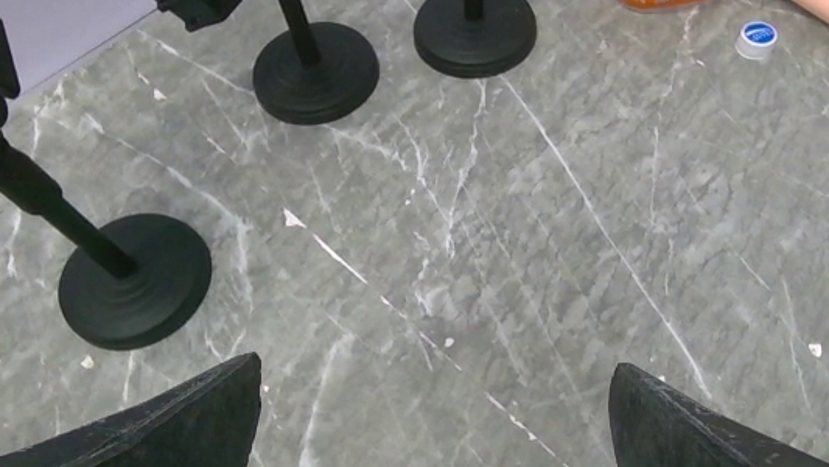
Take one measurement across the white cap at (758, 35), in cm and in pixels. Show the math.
True span ≈ 3.4 cm
Endpoints: (747, 58), (765, 22)
Apparent span = sqrt((765 - 747)^2 + (58 - 22)^2) = 40 px
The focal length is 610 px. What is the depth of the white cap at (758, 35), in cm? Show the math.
Depth = focal length * true span / apparent span = 610 * 3.4 / 40 = 51.9 cm
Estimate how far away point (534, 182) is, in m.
0.473
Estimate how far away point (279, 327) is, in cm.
43.2
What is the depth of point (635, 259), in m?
0.438
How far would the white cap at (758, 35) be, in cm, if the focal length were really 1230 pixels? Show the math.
Depth = focal length * true span / apparent span = 1230 * 3.4 / 40 = 104.5 cm
